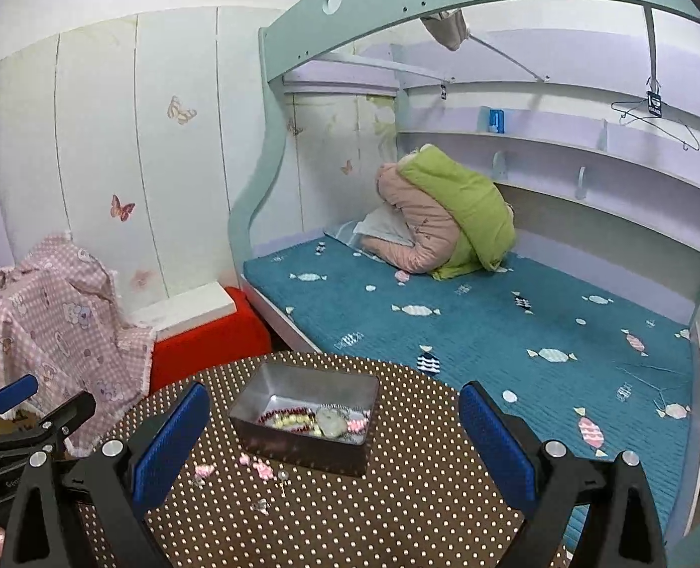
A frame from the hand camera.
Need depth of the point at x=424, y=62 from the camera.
58.7 inches
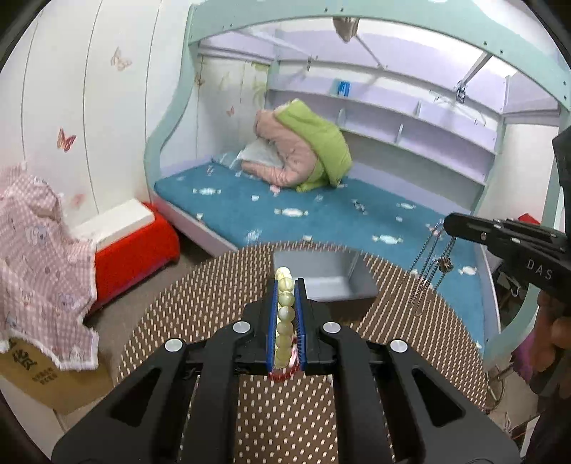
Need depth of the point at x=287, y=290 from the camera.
4.7 inches
